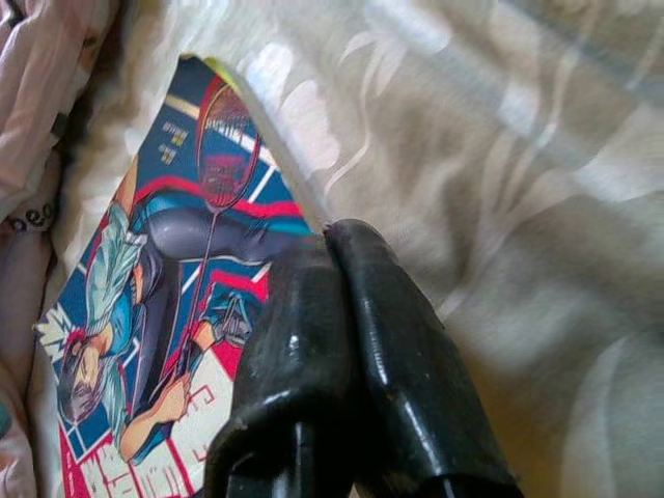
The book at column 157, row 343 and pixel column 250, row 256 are 67 millimetres apart.
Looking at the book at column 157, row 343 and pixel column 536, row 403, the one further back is the book at column 157, row 343.
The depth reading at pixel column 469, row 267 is 97 millimetres.
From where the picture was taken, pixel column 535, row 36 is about 95 millimetres away.
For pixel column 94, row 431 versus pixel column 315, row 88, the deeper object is pixel column 94, row 431.
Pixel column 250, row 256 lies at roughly 142 millimetres from the camera.
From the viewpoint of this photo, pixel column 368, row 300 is 74 millimetres away.
